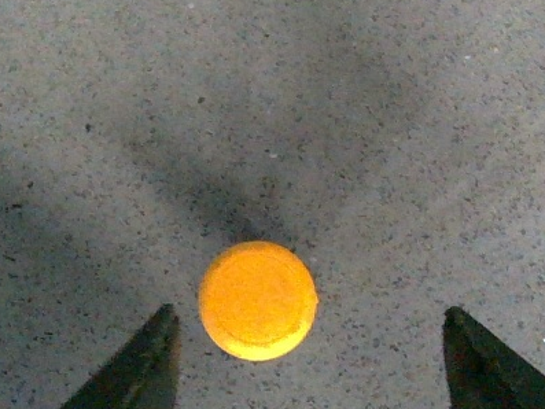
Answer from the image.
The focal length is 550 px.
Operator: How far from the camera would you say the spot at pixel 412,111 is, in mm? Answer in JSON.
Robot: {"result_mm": 285}
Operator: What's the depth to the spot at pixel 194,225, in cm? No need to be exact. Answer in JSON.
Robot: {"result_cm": 26}
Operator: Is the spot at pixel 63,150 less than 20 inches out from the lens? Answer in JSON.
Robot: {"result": true}
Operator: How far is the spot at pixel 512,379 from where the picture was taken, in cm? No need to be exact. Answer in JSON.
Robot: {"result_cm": 8}
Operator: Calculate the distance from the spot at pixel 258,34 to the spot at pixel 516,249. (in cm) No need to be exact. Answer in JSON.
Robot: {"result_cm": 17}
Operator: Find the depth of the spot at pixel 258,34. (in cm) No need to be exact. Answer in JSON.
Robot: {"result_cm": 29}
